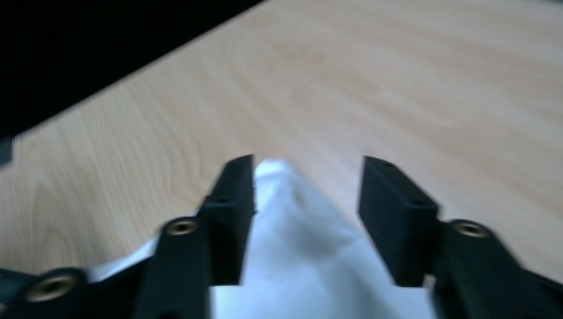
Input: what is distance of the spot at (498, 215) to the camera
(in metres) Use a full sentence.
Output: In this image, the depth of the spot at (498, 215) is roughly 0.167 meters.
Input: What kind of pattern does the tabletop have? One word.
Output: Woodgrain
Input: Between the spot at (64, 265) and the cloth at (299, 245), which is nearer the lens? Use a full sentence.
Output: Between the cloth at (299, 245) and the spot at (64, 265), the one that comes first in depth is the cloth at (299, 245).
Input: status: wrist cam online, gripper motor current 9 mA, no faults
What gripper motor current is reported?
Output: 9 mA
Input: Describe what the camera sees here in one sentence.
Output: Two black gripper fingers reach over a white, cloth-like item on a light wood surface, with a dark area at the upper left.
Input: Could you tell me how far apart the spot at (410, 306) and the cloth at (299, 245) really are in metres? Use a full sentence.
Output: The cloth at (299, 245) lies at a distance from the spot at (410, 306) of about 0.067 meters.
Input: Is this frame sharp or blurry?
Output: It's blurry, with soft edges on most things in view.
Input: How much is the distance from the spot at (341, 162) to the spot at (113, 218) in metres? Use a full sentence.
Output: From the spot at (341, 162) to the spot at (113, 218) it is 0.179 meters.
